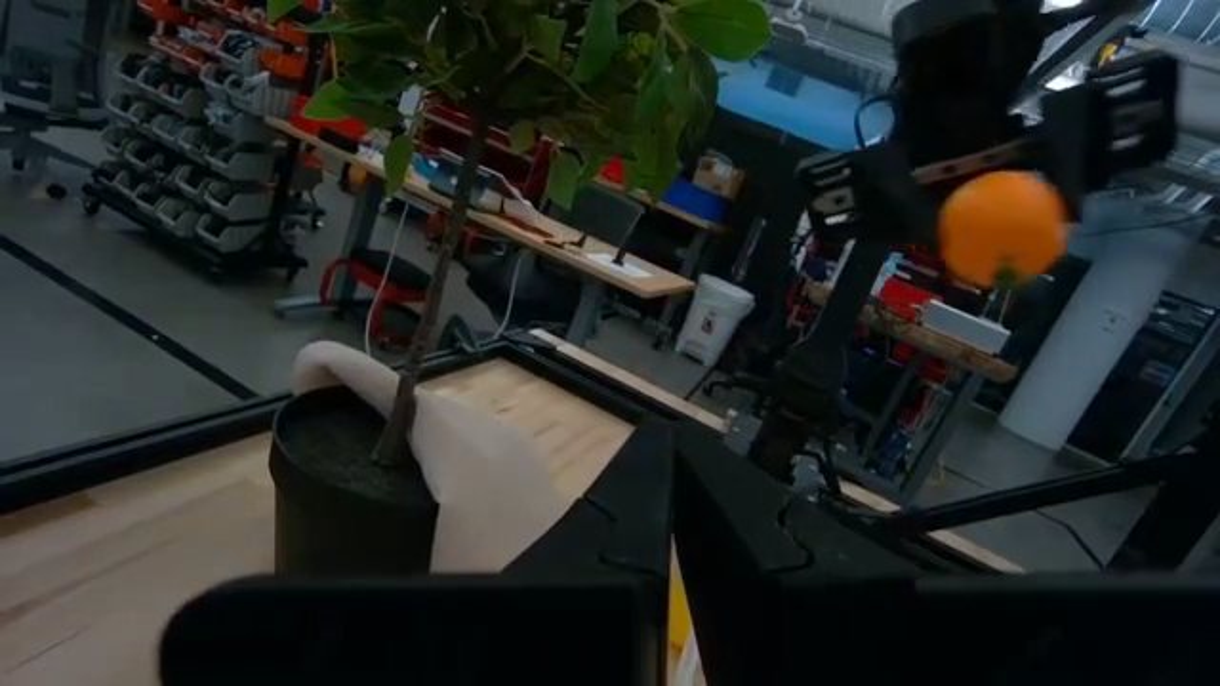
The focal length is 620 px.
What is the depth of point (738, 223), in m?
4.537
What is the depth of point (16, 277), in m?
2.541
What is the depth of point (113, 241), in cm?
325.6
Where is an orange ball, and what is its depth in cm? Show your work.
Position in the image: (1001, 225)
Endpoints: (1005, 170), (1005, 286)
Span in the image = 286 - 170 = 116 px
True span ≈ 5.8 cm
Depth = focal length × true span / span in the image = 620 × 5.8 / 116 = 31.0 cm
